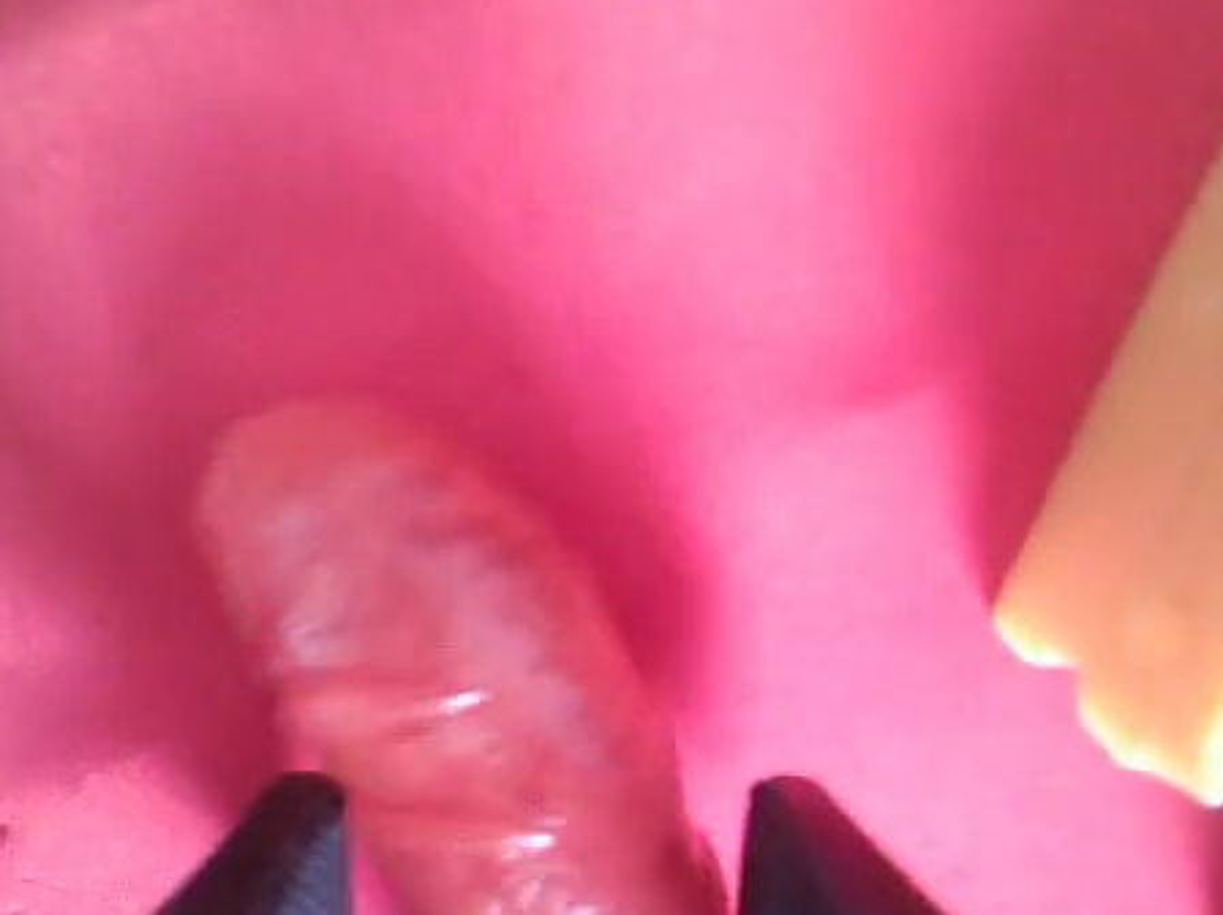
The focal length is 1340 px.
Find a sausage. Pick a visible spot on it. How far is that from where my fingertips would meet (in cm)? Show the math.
Where the fingertips would meet: pixel (555, 876), depth ≈ 12.0 cm
Sausage: pixel (467, 720), depth ≈ 11.0 cm
Forward = object depth - fingertip depth = 11.0 - 12.0 = -1.0 cm
Right of the fingertips ≈ -0.7 cm
Down from the fingertips ≈ -1.6 cm
Distance = sqrt(forward^2 + right^2 + down^2) = sqrt((-1.0)^2 + (-0.7)^2 + (-1.6)^2) = 2.0 cm
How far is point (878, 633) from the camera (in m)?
0.131
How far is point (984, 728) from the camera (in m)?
0.137
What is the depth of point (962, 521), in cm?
12.8
